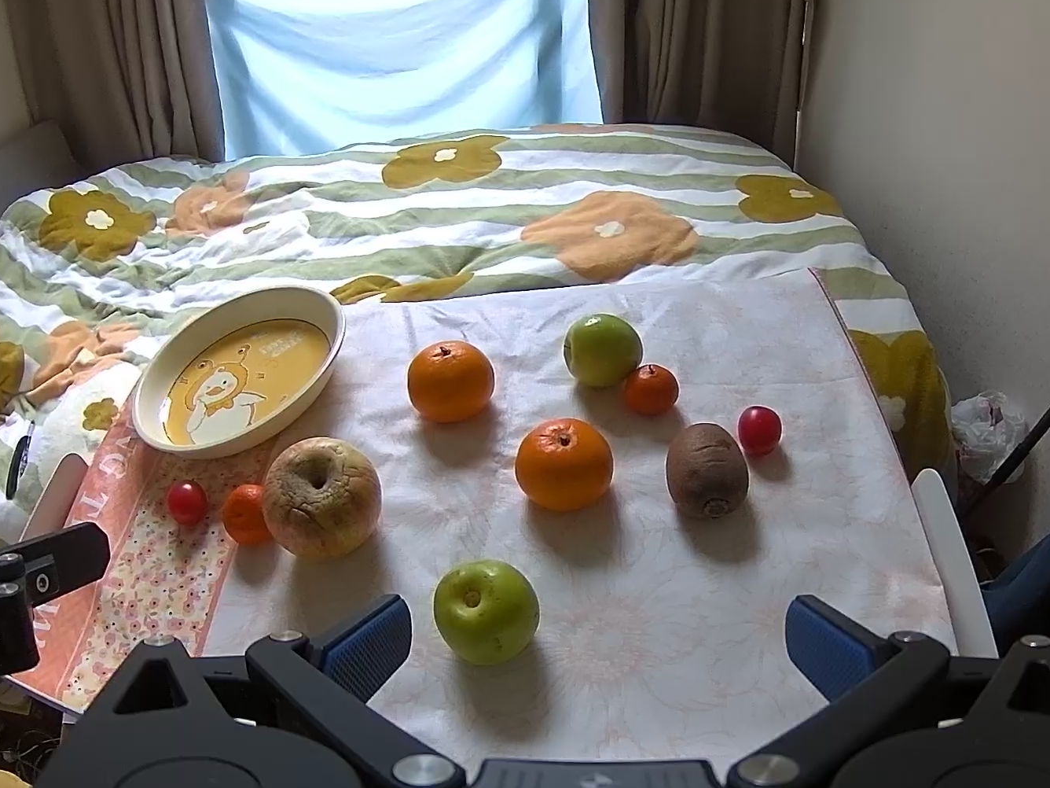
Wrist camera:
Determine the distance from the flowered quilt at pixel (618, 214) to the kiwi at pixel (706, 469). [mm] approx. 757 mm
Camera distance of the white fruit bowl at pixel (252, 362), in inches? approx. 17.3 in
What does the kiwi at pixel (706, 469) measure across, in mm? approx. 48 mm
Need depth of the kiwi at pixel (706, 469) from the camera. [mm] approx. 335 mm
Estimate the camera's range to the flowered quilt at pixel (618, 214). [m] approx. 0.956 m
